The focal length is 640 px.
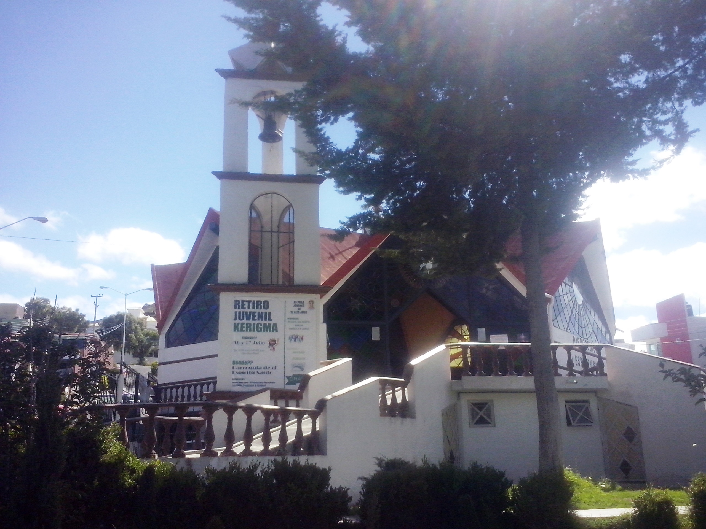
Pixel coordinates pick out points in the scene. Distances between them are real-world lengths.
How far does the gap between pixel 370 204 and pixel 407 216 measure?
621 mm

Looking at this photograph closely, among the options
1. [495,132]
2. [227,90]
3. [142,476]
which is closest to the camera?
[142,476]

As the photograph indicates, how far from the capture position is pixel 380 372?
16078mm

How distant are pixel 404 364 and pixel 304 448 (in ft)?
28.4

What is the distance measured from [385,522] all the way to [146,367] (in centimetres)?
4135

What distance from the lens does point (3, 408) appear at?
6426 millimetres

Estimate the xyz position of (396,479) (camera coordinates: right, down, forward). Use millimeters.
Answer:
(511, 2547, 7602)

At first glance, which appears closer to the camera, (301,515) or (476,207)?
(301,515)

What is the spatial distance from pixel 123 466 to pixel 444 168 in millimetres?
5639

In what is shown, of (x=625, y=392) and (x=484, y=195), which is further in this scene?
(x=625, y=392)

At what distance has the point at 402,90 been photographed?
892 centimetres

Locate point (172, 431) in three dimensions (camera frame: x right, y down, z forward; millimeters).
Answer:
(-4070, 3765, 14508)

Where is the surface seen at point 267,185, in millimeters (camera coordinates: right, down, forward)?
(-1898, -1762, 14328)

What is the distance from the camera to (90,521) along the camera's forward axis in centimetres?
618

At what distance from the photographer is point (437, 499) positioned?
25.7 feet

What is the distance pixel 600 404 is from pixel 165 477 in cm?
1002

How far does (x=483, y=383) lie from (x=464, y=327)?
18.5 feet

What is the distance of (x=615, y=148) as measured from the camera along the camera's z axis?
8.88 meters

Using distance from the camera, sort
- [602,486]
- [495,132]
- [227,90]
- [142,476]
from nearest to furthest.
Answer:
[142,476] < [495,132] < [602,486] < [227,90]

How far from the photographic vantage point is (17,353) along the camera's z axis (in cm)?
677

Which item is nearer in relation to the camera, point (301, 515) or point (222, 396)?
point (301, 515)

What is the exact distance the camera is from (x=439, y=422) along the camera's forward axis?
37.4 ft

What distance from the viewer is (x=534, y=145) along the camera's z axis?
30.6 ft
